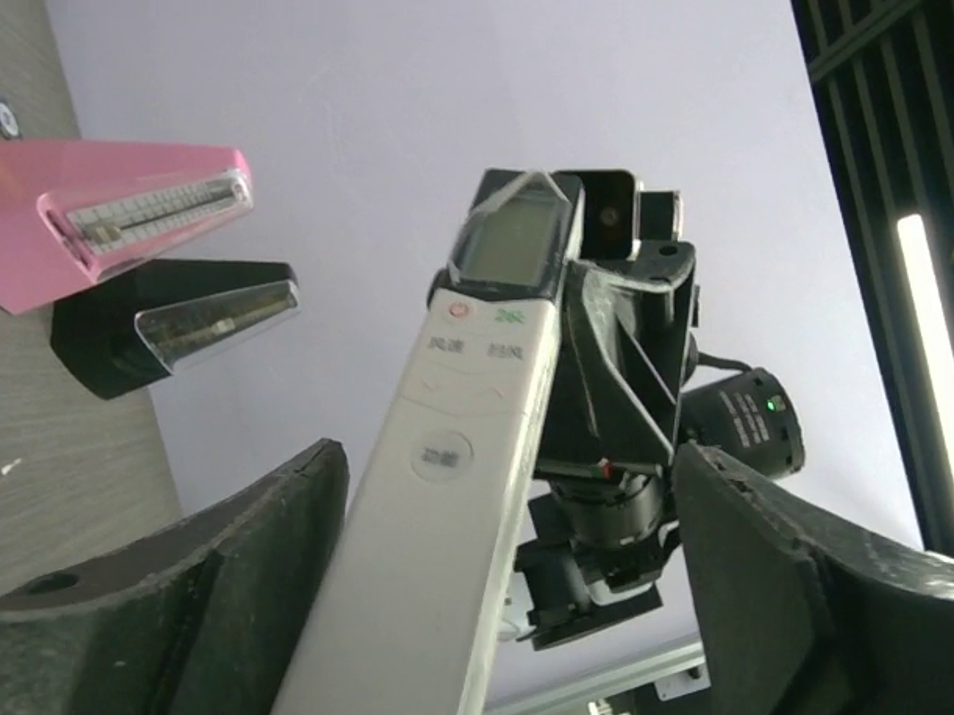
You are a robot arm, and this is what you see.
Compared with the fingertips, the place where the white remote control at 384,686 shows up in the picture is lower.
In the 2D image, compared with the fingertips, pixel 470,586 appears lower.
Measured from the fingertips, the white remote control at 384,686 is 5.9 cm away.
